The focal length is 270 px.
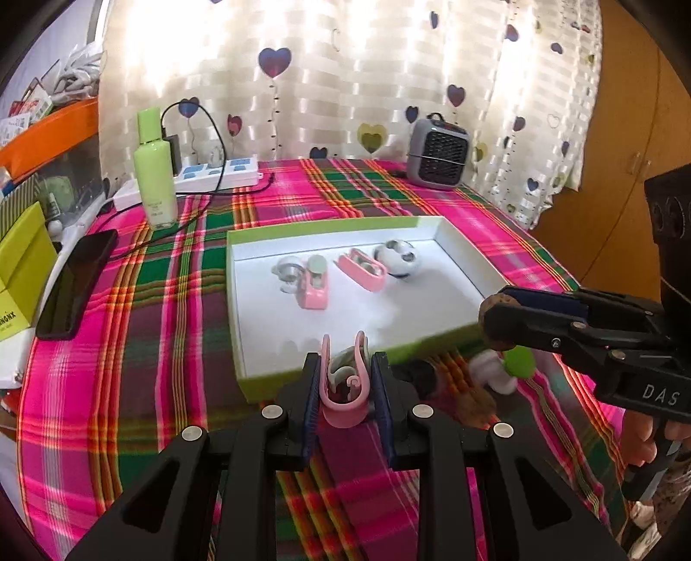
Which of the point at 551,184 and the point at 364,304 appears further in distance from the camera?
the point at 551,184

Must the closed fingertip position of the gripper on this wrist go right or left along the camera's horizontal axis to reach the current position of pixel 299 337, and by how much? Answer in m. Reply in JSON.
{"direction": "left", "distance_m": 0.035}

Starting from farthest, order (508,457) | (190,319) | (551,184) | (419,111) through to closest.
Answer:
(551,184)
(419,111)
(190,319)
(508,457)

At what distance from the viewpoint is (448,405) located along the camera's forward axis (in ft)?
0.55

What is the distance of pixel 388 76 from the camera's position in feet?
1.42

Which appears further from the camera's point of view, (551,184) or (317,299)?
(551,184)

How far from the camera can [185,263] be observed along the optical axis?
233 millimetres

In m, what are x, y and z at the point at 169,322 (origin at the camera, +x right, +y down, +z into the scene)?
(-0.146, 0.024, 0.185)

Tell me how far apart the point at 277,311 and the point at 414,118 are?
0.56 m

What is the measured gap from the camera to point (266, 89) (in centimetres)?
37.7

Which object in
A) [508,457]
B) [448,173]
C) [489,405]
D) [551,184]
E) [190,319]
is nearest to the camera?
[508,457]

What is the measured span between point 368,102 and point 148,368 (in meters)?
0.60

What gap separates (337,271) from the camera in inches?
9.87

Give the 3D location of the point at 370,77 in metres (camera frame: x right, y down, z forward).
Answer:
(0.053, -0.462, 0.430)

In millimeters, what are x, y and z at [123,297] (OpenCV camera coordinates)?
(-213, 4, 190)

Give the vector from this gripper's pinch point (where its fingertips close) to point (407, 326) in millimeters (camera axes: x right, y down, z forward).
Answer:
(51, -7, 86)

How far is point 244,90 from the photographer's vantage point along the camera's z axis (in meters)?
0.37

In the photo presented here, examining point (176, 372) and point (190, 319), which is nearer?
point (176, 372)

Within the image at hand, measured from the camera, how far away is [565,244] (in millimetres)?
789

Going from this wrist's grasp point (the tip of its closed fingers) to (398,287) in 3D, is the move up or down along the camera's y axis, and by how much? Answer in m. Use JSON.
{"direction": "up", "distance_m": 0.040}

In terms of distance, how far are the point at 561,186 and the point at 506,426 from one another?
3.631 feet

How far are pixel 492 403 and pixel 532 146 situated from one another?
942 millimetres

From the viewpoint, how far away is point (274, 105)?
408 mm

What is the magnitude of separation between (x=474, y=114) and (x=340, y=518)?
0.77 metres

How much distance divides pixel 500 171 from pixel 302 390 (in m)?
1.00

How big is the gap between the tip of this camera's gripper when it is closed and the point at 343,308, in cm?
9.2

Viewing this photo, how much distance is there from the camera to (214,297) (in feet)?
0.68
